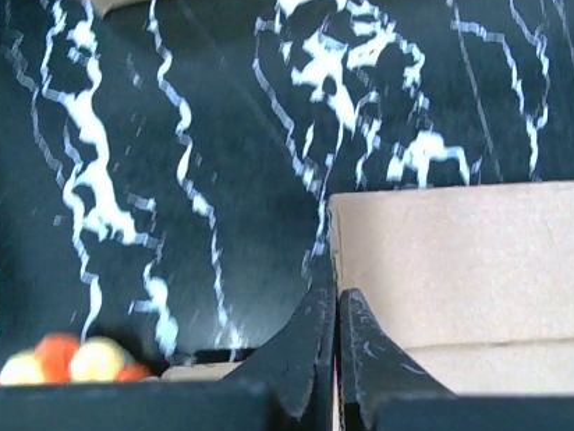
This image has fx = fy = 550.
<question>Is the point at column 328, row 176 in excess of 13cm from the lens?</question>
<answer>yes</answer>
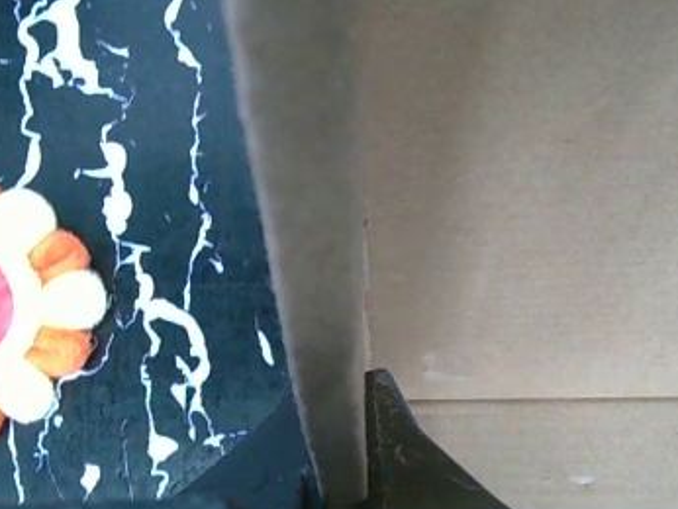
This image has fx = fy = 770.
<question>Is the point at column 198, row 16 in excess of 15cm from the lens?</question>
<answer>yes</answer>
